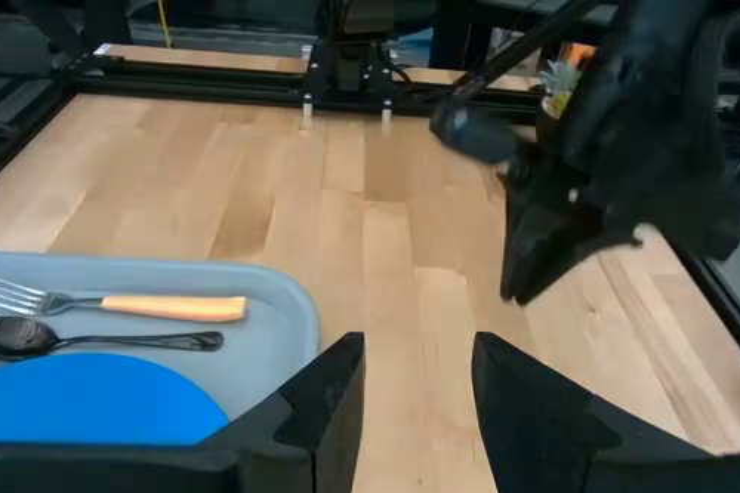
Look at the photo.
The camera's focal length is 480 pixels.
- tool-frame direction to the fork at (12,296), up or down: down
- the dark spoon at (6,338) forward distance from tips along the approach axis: 206 millimetres
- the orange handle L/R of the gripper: left
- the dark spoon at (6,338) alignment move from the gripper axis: left 275 millimetres / down 106 millimetres
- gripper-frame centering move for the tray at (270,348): left 92 millimetres / down 129 millimetres
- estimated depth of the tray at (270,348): 374 millimetres
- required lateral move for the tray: left
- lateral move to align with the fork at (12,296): left 305 millimetres
